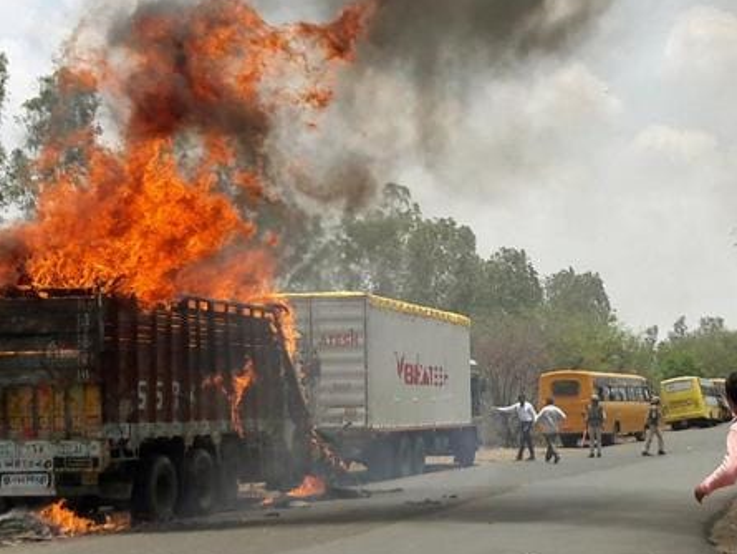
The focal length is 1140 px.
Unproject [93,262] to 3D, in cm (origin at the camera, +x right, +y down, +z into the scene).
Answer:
(-365, -19, 1525)

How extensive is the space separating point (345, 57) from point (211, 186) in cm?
269

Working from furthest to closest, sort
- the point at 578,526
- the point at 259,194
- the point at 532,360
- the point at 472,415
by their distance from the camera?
the point at 532,360 → the point at 472,415 → the point at 259,194 → the point at 578,526

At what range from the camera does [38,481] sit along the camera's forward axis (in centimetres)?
1459

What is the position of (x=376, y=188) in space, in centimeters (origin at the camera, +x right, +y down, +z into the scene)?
(13, -143, 1850)

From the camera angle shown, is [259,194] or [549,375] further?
[549,375]

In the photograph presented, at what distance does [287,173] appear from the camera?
57.3ft

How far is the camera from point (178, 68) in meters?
15.9

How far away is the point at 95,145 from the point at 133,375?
3551 millimetres

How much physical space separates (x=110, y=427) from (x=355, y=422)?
28.3 ft

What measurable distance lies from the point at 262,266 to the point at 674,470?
37.1 ft

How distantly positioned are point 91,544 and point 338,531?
2.84 m

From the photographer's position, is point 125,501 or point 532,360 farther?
point 532,360

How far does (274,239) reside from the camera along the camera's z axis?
18.9 meters

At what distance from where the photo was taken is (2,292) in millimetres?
14887

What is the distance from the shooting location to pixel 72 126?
98.9 ft

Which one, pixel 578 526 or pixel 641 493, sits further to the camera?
pixel 641 493

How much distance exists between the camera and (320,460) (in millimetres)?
20310

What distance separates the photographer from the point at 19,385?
14714 mm

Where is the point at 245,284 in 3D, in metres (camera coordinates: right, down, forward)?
(-1.99, 0.12, 18.58)

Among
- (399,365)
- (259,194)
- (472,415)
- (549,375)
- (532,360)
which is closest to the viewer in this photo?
(259,194)

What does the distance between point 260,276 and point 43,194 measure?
4.08 metres

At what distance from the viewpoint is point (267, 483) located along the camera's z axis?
19.2 meters
